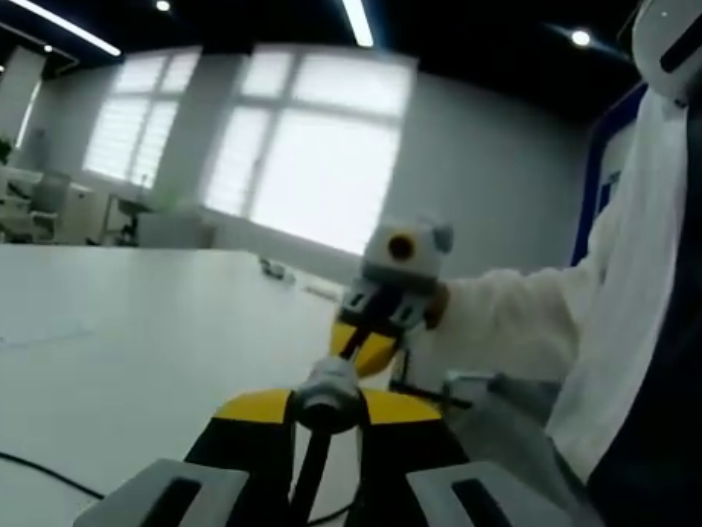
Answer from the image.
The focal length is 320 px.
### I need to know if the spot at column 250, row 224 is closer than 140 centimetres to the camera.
no

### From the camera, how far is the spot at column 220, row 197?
274 centimetres

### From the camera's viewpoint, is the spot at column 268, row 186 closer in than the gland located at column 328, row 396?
no

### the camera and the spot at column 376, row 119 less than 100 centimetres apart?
no

